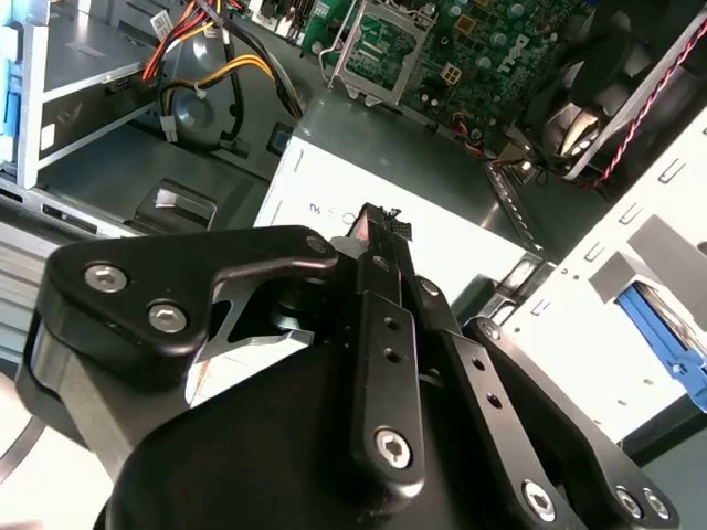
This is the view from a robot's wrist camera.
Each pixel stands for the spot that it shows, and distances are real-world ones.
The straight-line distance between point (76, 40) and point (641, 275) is 441 mm.
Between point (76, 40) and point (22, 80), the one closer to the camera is point (22, 80).
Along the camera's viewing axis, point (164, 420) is 68 mm out.
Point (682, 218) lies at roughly 363 mm from the camera.
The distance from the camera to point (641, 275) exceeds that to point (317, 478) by 294 mm.
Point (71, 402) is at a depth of 74 mm.
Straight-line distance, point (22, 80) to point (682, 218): 456 mm.
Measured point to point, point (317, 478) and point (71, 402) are 46 mm apart.
